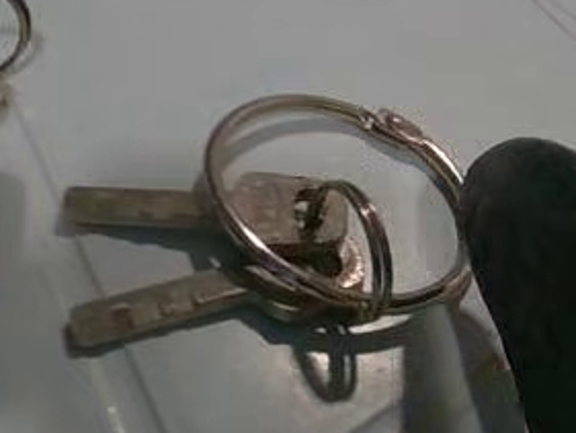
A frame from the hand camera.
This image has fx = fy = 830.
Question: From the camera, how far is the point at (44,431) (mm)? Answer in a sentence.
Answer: The point at (44,431) appears at a camera distance of 102 mm.

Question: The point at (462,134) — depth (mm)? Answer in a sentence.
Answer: The point at (462,134) appears at a camera distance of 147 mm.

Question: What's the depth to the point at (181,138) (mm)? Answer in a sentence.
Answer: From the lens, the point at (181,138) is about 135 mm away.

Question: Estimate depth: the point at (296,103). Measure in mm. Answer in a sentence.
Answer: The point at (296,103) sits 144 mm from the camera.

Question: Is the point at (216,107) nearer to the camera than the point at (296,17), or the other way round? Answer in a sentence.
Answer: Between the point at (296,17) and the point at (216,107), the lens is nearest to the point at (216,107).

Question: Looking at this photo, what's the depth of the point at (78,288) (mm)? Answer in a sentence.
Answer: The z-distance from the camera to the point at (78,288) is 115 mm.

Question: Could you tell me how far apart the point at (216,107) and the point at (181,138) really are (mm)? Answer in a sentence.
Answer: The distance of the point at (216,107) from the point at (181,138) is about 10 mm.

